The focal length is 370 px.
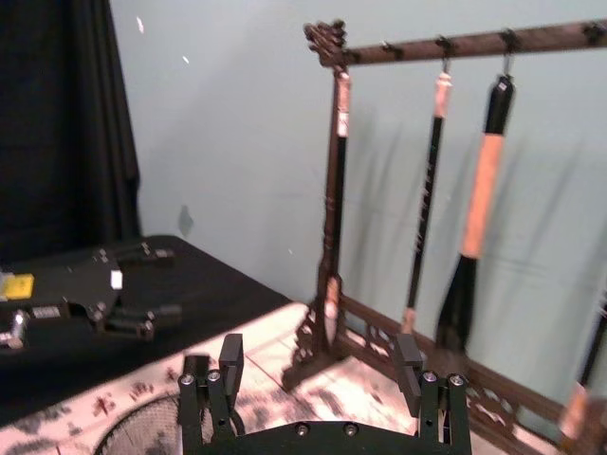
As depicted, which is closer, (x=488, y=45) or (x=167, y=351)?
(x=488, y=45)

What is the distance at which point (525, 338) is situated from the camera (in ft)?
1.213

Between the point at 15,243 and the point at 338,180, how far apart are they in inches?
32.49

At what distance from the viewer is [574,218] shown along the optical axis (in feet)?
1.052

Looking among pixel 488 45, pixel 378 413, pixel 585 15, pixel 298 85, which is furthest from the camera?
pixel 298 85

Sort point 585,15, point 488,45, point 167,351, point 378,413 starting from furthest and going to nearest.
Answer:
point 167,351
point 378,413
point 585,15
point 488,45

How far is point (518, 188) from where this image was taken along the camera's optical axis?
1.155ft

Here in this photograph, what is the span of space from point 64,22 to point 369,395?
957 millimetres

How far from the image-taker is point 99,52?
828 mm

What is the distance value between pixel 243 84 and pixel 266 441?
2.012 feet

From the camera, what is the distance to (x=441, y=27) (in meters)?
0.378

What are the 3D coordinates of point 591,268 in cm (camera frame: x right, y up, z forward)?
(24.8, -3.4, 31.8)

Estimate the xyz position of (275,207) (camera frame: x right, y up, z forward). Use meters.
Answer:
(-0.048, 0.037, 0.629)

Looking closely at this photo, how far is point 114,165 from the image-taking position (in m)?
0.890

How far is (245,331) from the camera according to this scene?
509 mm

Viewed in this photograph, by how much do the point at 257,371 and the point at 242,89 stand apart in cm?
45.2

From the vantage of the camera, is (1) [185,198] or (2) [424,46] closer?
(2) [424,46]

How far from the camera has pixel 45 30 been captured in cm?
78.5

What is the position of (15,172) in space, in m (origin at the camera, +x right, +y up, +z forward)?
(-0.621, 0.123, 0.793)

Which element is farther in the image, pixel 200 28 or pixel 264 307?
pixel 200 28

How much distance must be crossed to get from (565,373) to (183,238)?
76.0cm

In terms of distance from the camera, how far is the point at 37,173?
824 mm
